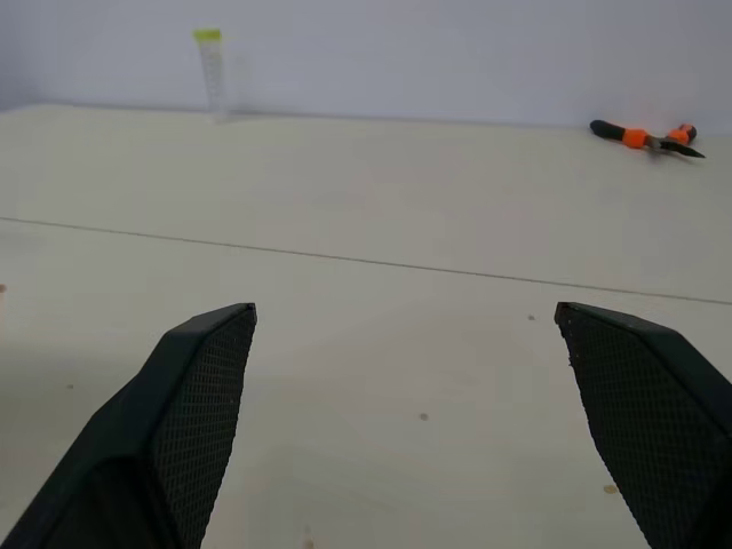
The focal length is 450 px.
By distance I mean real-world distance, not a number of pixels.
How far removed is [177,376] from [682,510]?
0.246 feet

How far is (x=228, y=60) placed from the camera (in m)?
0.64

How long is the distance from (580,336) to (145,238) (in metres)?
0.33

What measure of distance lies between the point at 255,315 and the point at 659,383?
0.08 meters

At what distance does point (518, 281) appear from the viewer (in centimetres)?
29.1

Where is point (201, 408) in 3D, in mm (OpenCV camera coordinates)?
(-25, 22, 70)

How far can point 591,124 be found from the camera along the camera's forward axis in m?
0.57

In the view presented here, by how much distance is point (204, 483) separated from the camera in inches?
2.77

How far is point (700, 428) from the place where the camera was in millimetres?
61

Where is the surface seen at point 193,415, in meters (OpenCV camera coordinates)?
(-0.025, 0.022, 0.067)

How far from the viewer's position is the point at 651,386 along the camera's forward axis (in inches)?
2.80

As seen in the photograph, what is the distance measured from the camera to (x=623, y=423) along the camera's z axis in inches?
3.05

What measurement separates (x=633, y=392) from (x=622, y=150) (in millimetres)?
559

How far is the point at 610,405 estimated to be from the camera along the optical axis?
3.23 inches

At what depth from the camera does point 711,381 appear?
65 mm

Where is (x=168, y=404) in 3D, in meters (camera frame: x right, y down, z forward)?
(-0.026, 0.018, 0.061)

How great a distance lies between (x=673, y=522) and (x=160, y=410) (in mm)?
75
